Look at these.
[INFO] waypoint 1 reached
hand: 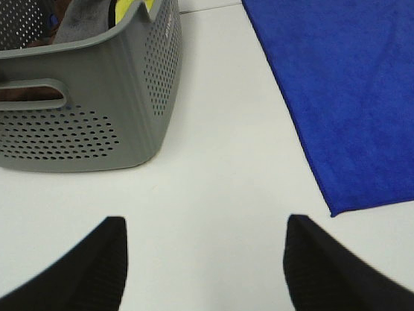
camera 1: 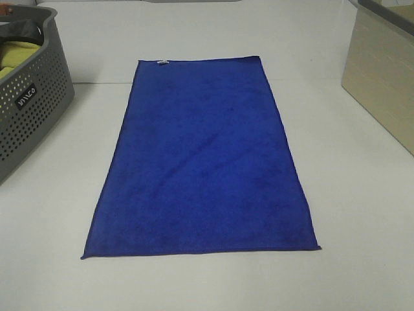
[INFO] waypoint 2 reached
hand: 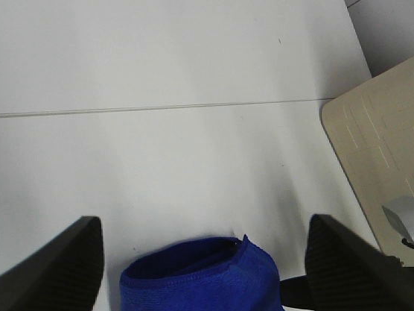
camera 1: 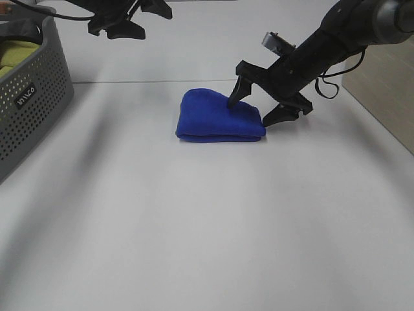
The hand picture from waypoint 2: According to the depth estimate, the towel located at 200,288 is 270 mm from the camera.
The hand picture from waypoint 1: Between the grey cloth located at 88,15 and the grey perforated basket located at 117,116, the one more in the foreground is the grey perforated basket.
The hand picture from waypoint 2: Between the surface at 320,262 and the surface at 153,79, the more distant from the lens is the surface at 153,79.
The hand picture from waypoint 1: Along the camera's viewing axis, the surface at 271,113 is 502 mm out.
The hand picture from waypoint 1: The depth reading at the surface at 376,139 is 454 mm.
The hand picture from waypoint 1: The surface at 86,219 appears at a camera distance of 426 mm.
